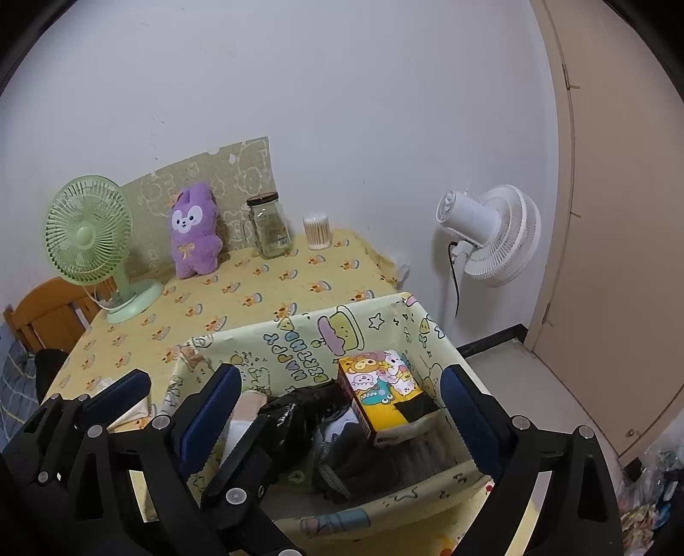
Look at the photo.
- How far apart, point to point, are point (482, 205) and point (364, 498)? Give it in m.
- The distance is about 0.664 meters.
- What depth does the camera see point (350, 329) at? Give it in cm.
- 21.2 centimeters, roughly.
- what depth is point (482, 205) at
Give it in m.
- It's 0.572 meters away.
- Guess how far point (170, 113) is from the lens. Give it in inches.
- 17.4 inches from the camera.
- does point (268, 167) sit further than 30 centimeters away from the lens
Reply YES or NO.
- YES
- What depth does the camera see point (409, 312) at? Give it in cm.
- The camera is 20.5 centimeters from point (409, 312).
